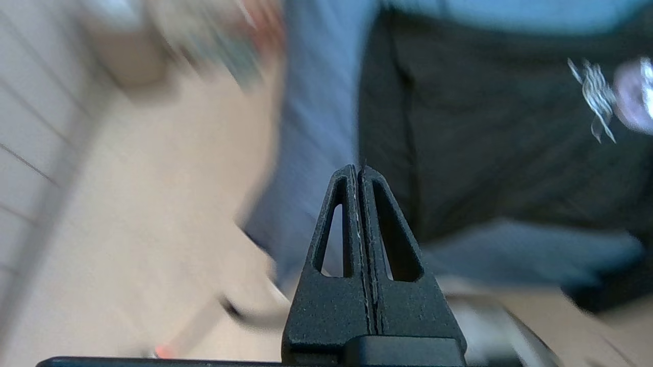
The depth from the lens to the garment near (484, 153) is 47.9 centimetres.
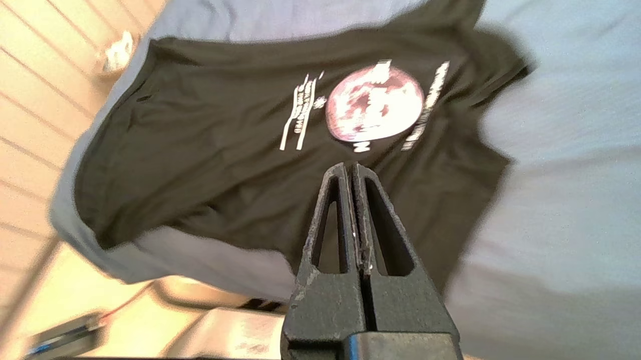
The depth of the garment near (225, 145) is 49.7 centimetres.
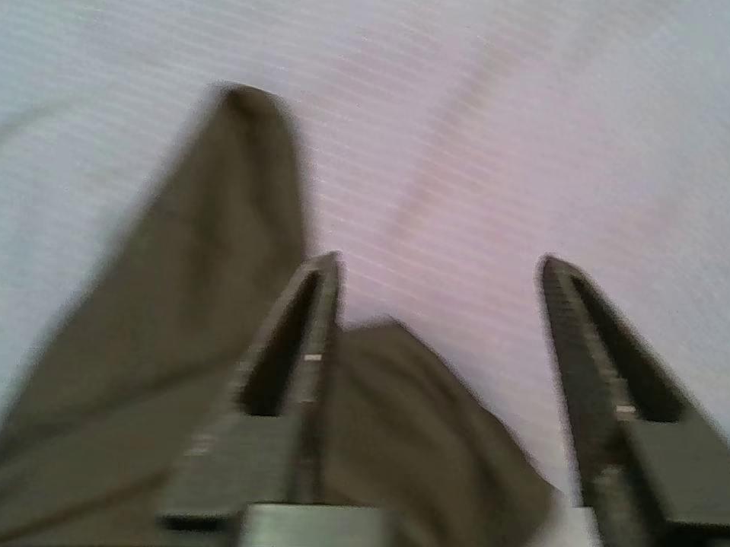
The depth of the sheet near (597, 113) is 24.4 centimetres.
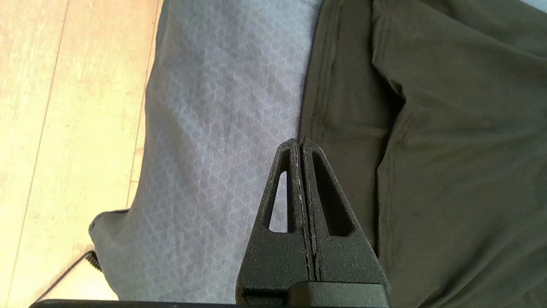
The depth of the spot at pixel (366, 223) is 21.5 centimetres.
